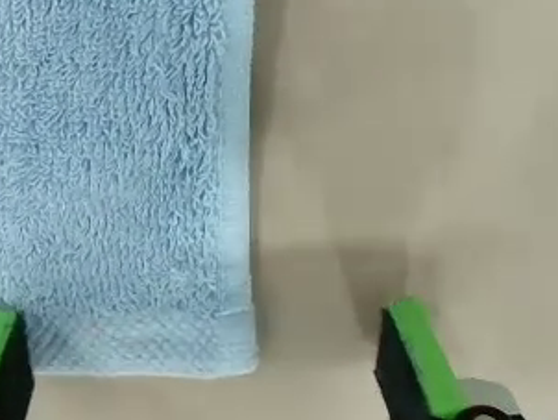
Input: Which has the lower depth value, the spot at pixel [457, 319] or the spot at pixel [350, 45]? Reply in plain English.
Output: Going with the spot at pixel [350, 45].
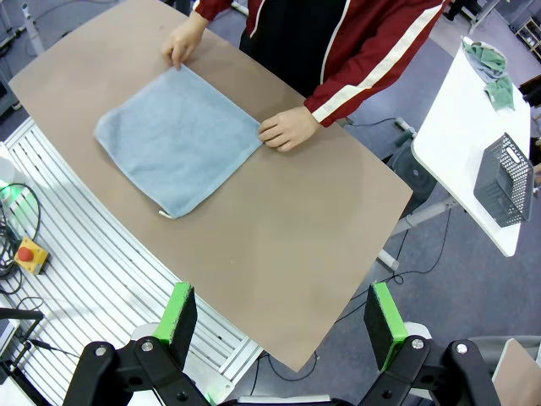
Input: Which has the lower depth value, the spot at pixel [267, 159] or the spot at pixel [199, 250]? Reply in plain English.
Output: Going with the spot at pixel [199, 250].
